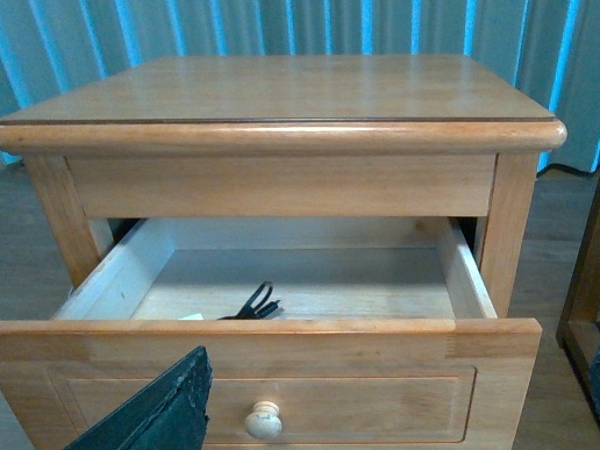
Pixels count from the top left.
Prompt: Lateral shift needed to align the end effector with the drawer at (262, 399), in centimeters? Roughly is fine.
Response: Left 7 cm

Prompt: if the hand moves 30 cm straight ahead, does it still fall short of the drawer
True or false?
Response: False

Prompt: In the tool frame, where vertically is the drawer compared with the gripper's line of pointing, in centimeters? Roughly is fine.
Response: Down 18 cm

